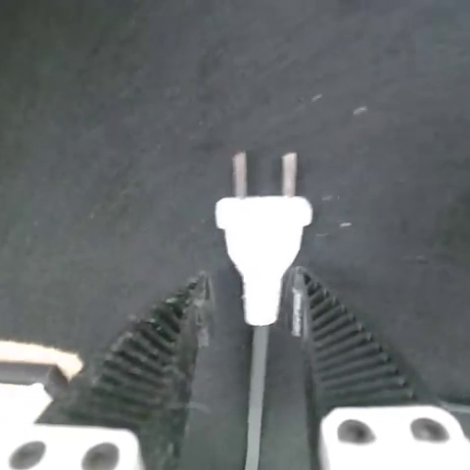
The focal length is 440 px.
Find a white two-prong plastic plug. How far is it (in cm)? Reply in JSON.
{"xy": [262, 225], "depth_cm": 12.1}
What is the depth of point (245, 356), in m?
0.142
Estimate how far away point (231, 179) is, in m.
0.121
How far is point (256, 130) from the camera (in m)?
0.116
